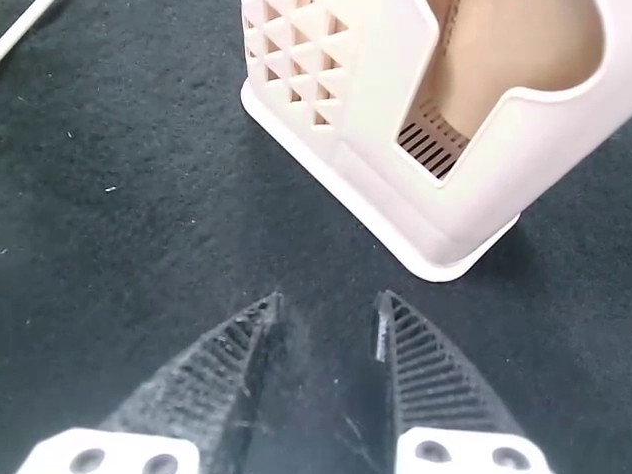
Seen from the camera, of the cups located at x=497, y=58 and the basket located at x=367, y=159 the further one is the basket.
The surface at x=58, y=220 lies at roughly 19.3 cm from the camera.
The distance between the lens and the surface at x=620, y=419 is 18.1 cm.
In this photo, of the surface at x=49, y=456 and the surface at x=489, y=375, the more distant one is the surface at x=489, y=375.
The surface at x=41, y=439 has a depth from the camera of 16.0 cm.
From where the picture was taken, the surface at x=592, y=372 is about 18.8 cm away.
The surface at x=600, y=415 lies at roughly 18.2 cm from the camera.
